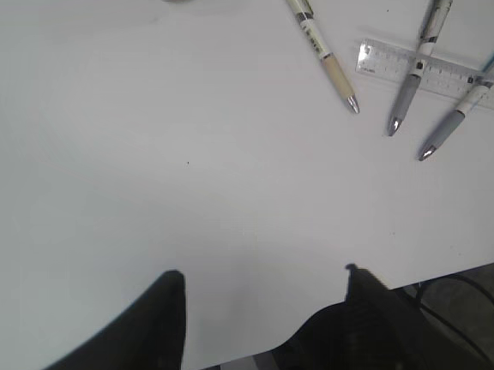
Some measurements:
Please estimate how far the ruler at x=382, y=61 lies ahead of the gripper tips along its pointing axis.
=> Around 28.4 cm forward.
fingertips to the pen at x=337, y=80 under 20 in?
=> yes
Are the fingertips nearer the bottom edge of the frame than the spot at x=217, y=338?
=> No.
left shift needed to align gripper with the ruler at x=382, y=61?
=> no
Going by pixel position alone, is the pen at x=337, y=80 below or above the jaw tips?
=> In the 2D image, the pen at x=337, y=80 is above the jaw tips.
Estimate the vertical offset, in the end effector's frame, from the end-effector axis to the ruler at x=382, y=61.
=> Move the gripper 4.5 cm up.
